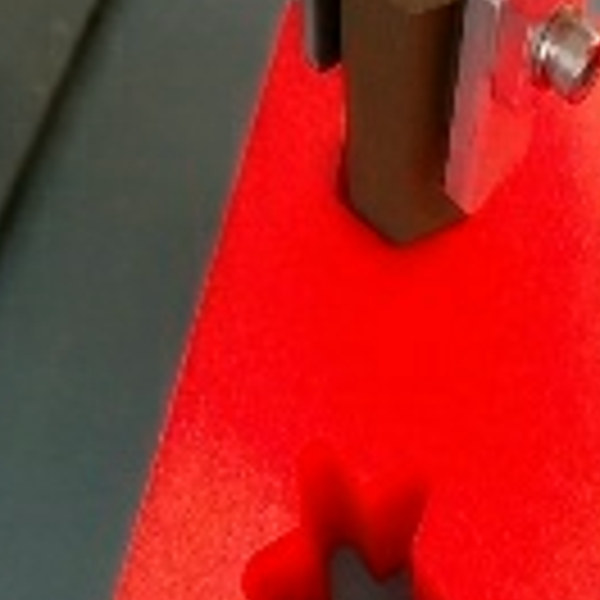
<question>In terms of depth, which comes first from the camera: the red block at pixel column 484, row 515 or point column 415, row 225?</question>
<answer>the red block at pixel column 484, row 515</answer>
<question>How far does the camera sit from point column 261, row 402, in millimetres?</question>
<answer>146 mm</answer>
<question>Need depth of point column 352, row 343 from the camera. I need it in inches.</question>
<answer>5.8 in</answer>
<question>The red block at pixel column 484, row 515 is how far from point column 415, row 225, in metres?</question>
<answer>0.047 m</answer>
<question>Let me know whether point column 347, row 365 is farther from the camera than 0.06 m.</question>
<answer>yes</answer>
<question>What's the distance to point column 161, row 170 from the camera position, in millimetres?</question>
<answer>240 mm</answer>
